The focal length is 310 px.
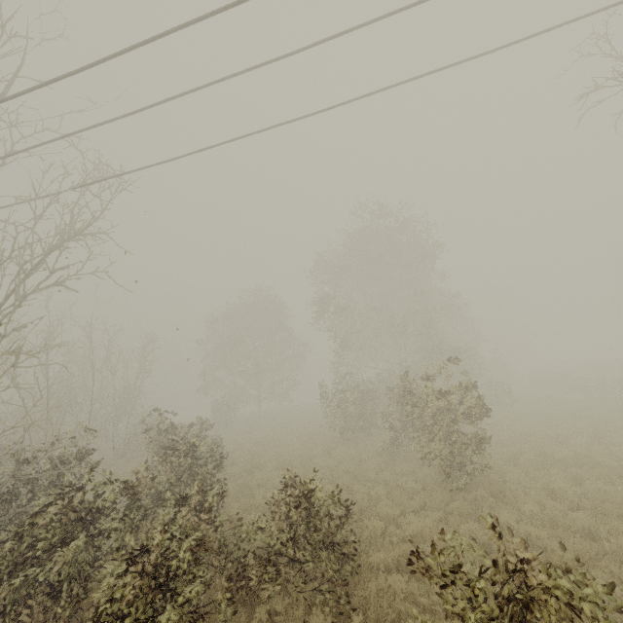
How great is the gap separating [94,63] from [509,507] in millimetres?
13690

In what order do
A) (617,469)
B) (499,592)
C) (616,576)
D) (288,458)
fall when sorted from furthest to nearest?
(288,458)
(617,469)
(616,576)
(499,592)

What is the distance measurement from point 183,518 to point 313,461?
377 inches

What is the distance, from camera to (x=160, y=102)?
23.3ft

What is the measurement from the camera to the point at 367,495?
33.2 ft

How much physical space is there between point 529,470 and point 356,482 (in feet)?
19.3

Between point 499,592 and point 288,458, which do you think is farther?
point 288,458

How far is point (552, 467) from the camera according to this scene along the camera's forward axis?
411 inches

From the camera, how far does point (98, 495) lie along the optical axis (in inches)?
276

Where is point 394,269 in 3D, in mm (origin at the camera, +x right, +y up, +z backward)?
(6667, 3392, -24953)

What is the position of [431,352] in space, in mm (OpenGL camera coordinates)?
(8557, -2945, -22172)

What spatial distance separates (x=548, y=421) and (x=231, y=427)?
1018 inches

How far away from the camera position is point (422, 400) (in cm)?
1092

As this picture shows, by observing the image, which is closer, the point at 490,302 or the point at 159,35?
the point at 159,35

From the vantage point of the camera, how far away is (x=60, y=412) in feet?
54.8

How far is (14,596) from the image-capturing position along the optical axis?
5449mm

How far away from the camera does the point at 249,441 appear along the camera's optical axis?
21922 mm

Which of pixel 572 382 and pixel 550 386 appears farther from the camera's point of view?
pixel 550 386

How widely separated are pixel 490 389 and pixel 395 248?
1321 cm

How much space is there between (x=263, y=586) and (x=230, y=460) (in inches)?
515

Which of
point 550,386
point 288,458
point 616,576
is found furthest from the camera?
point 550,386
